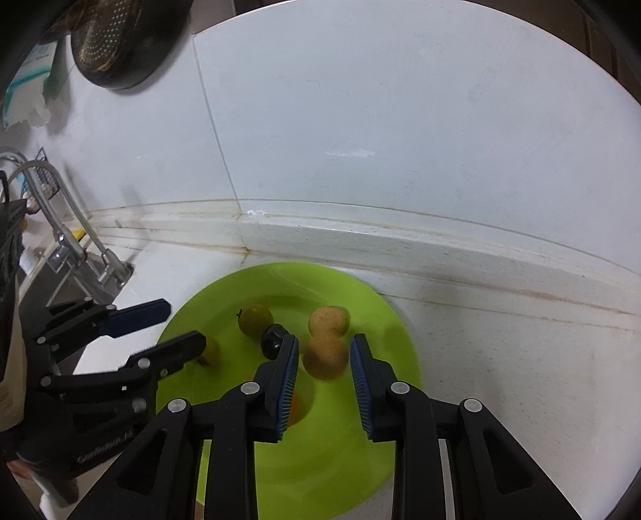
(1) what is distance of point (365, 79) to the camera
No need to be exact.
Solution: ~5 inches
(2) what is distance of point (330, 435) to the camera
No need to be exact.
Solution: ~5 inches
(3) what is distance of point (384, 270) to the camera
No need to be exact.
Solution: ~9 inches
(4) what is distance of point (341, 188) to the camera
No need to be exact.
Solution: ~8 inches
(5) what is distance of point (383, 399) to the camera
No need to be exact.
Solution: ~3 inches
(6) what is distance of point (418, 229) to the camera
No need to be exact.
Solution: ~8 inches
